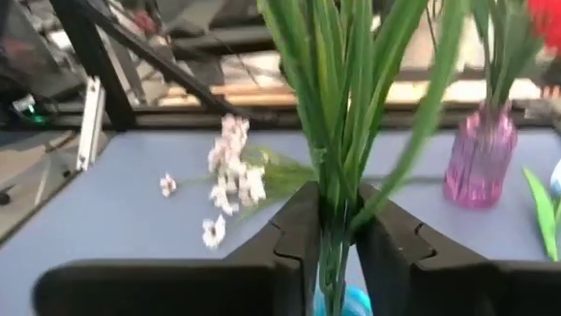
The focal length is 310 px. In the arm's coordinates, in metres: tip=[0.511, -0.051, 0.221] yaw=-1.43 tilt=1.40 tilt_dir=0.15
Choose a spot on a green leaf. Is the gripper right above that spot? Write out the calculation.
Green leaf: pixel (546, 209)
Spot straight below the gripper: (338, 195)
Offset right in the picture ≈ 0.235 m
Offset up in the picture ≈ 0.168 m (as if seen from straight overhead; perspective puts the point's pixel below the landing spot)
Picture right, in the arm's axes = (cos(yaw), sin(yaw)) = (cos(-1.43), sin(-1.43)) = (0.140, -0.990)
Picture up, in the arm's axes = (-sin(yaw), cos(yaw)) = (0.990, 0.140)
Move = offset right × picture right + offset up × picture up = 0.235 × (0.140, -0.990) + 0.168 × (0.990, 0.140) = (0.199, -0.209) m
New position = tip + move = (0.511, -0.051) + (0.199, -0.209) = (0.710, -0.260) m
Length of the move = √(0.199² + (-0.209)²) = 0.289 m
Lined up (within 0.02 m)? 0.289 ≥ 0.02, so no
